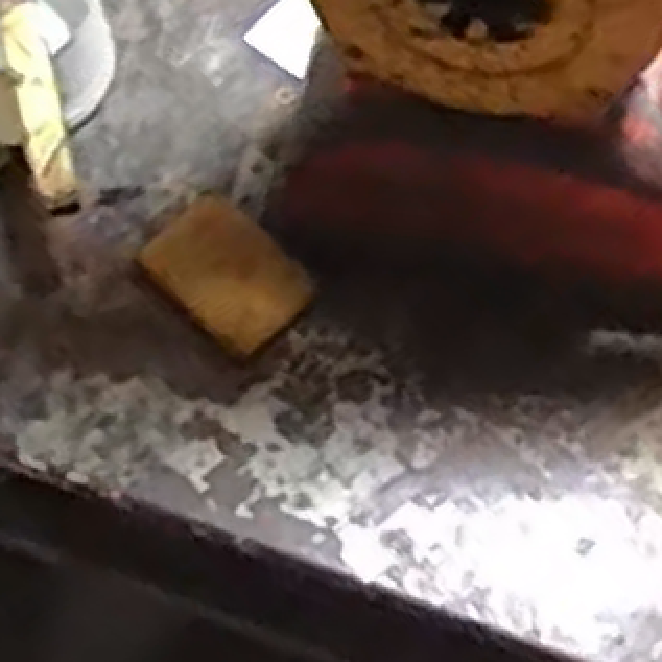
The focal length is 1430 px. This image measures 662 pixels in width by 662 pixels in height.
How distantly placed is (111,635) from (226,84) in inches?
14.48

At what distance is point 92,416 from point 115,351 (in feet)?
0.098

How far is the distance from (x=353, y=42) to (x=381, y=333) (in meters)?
0.149

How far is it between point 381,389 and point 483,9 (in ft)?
0.586

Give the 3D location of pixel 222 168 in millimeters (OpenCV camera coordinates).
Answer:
(-50, -76, 662)

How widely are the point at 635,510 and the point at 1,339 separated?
0.907ft

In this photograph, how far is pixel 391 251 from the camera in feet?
1.988

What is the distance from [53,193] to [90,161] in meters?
0.072

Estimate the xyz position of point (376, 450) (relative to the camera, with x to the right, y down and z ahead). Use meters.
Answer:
(0.019, 0.049, 0.597)

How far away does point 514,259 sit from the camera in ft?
1.965

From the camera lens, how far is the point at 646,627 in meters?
0.569

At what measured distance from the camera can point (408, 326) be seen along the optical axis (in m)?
0.632

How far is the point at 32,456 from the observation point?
0.597 meters

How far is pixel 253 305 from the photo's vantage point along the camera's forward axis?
0.620m

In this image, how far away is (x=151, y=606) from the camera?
86.4cm

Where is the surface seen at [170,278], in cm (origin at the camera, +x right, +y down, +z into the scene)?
(-6.9, -2.3, 61.8)

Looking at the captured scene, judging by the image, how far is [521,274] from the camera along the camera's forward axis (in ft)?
1.981

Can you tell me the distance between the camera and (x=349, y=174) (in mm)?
576
